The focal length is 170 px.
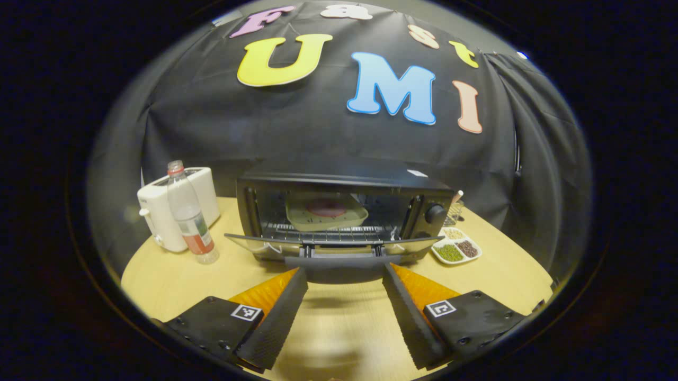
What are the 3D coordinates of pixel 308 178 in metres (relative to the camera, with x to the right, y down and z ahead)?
(-0.043, -0.025, 0.230)

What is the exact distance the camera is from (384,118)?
1.686ft

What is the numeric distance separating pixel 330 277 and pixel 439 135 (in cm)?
66.9

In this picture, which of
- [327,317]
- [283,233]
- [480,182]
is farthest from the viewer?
[480,182]

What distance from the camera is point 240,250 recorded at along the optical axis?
33.1cm

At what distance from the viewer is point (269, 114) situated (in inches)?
18.77

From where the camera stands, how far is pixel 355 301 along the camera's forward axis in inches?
9.47

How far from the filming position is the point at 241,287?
0.23 meters

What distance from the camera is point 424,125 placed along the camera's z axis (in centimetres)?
52.9

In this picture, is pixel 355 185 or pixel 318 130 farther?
pixel 318 130

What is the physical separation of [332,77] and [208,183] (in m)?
0.55

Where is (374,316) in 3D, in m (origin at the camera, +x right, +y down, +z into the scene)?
(0.059, 0.230, 0.207)

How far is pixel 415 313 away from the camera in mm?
64

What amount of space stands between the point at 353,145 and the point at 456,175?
477mm

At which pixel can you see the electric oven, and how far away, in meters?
(344, 211), 0.433 meters

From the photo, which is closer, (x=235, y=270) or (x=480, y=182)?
(x=235, y=270)

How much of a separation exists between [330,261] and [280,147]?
1.614 ft

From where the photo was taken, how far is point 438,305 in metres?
0.06
